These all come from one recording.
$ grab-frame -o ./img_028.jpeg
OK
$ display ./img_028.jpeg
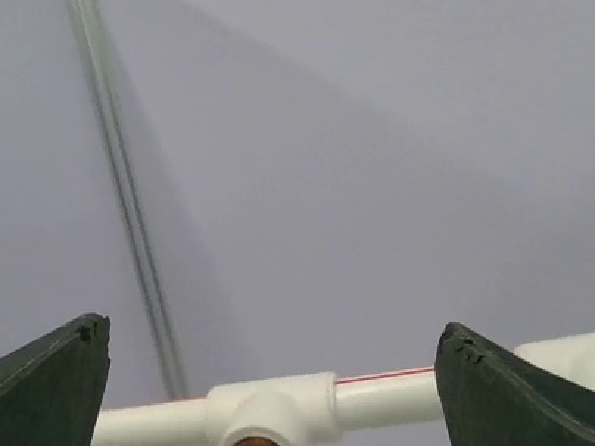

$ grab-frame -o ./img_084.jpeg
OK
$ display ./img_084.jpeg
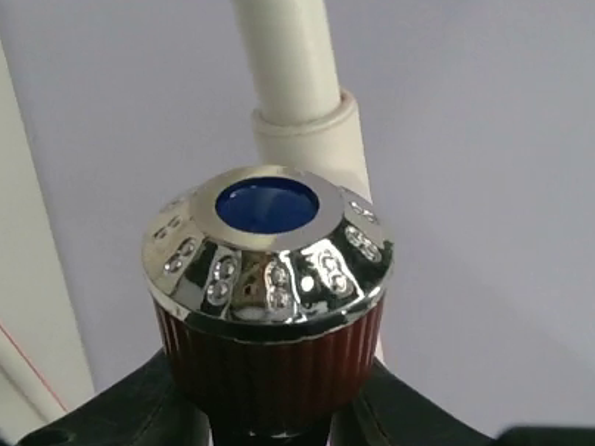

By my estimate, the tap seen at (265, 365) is eighty-five millimetres from the camera.
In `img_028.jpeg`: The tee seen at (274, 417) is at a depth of two hundred forty-seven millimetres.
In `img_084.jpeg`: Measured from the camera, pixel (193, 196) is ninety-six millimetres away.
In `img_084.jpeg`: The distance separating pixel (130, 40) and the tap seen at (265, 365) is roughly six hundred twenty-seven millimetres.
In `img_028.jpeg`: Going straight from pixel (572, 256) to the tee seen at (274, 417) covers four hundred seventy millimetres.
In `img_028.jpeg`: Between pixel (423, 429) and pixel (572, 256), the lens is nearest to pixel (572, 256).
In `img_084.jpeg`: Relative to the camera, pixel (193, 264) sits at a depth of eighty-five millimetres.
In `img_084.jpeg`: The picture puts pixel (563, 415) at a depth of six hundred sixty millimetres.
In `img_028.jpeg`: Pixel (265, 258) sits eight hundred thirty-five millimetres from the camera.
